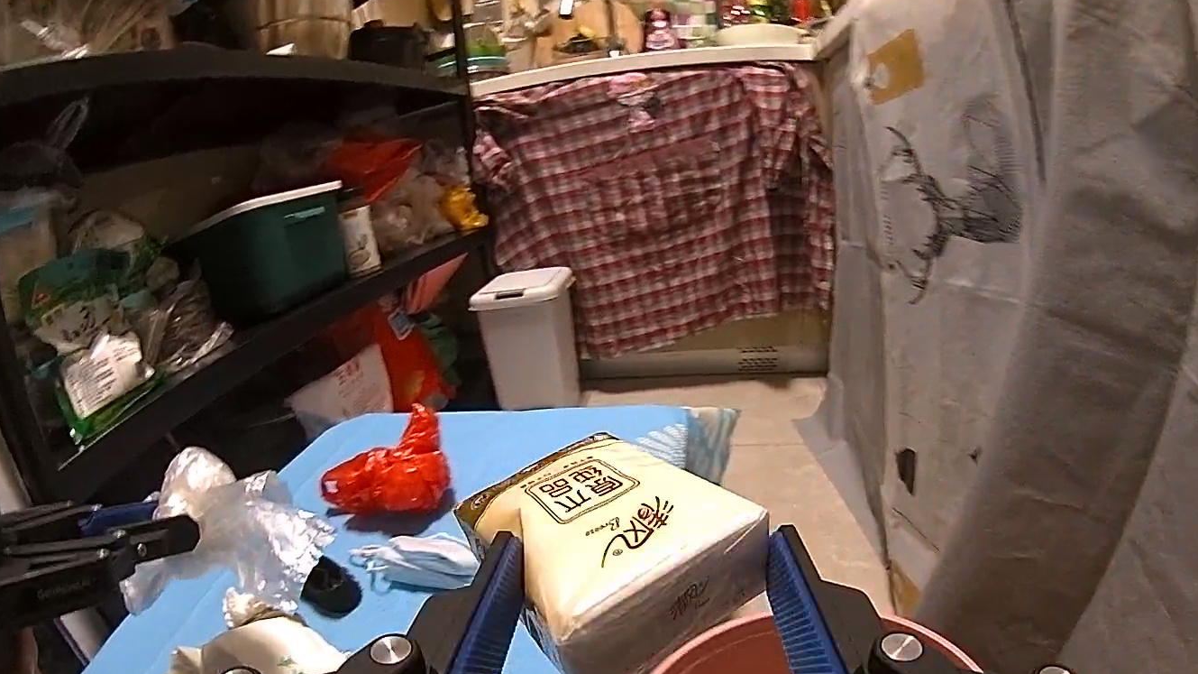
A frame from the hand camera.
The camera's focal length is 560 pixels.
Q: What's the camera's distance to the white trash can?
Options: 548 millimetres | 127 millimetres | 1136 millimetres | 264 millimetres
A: 1136 millimetres
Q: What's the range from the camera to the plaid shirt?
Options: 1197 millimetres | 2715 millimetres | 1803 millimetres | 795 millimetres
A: 1197 millimetres
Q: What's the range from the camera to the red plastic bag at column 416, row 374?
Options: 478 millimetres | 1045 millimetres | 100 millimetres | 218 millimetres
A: 1045 millimetres
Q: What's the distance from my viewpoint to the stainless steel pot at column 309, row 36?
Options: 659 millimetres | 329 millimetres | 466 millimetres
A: 659 millimetres
